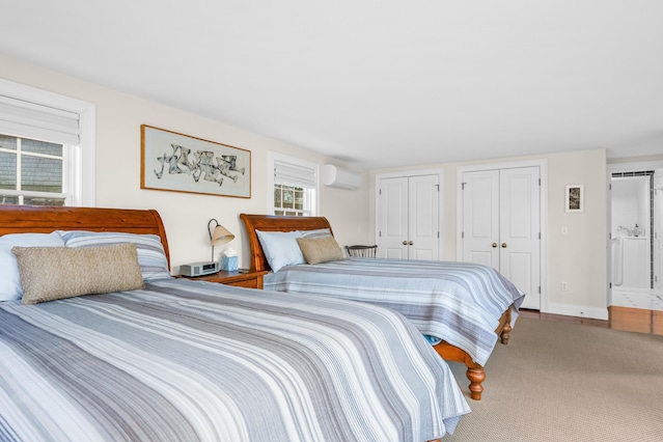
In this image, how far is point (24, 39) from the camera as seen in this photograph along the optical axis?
80.7 inches

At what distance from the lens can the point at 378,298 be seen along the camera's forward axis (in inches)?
111

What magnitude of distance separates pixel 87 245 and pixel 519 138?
4296 mm

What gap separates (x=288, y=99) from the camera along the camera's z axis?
9.67 feet

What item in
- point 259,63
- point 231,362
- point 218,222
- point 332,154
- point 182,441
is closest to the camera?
point 182,441

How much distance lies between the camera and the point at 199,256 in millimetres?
3411

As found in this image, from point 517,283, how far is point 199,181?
4.52 meters

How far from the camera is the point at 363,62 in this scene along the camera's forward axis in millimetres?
2282

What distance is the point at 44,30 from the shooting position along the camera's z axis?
1947 mm

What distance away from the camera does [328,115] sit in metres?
3.36

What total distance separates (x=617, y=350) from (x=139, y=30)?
4601 millimetres

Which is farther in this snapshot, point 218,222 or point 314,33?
point 218,222

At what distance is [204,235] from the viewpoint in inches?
136

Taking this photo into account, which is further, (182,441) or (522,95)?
(522,95)

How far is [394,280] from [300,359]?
1.85 meters

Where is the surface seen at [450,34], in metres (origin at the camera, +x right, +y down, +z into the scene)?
(0.65, -1.01, 1.94)

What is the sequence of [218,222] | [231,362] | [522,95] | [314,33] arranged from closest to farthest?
1. [231,362]
2. [314,33]
3. [522,95]
4. [218,222]

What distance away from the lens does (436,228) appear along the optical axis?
5.74 meters

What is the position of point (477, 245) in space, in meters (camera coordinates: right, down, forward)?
(2.23, 0.37, 5.44)

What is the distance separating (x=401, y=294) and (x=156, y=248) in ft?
6.02

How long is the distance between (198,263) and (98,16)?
189 centimetres

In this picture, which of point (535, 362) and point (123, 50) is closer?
point (123, 50)

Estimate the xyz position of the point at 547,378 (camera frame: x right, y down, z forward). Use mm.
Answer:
(1672, 1218, 2760)
